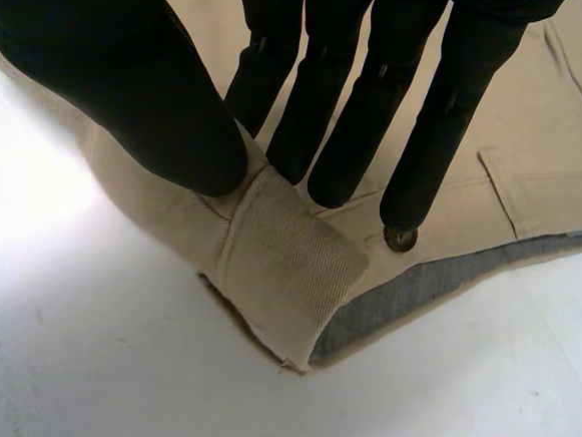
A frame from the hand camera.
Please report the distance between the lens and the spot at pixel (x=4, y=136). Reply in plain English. Around 16.5 centimeters.
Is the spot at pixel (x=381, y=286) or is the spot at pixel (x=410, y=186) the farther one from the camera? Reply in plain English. Farther: the spot at pixel (x=381, y=286)
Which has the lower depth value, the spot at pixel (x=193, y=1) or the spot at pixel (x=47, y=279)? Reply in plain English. The spot at pixel (x=47, y=279), it seems.
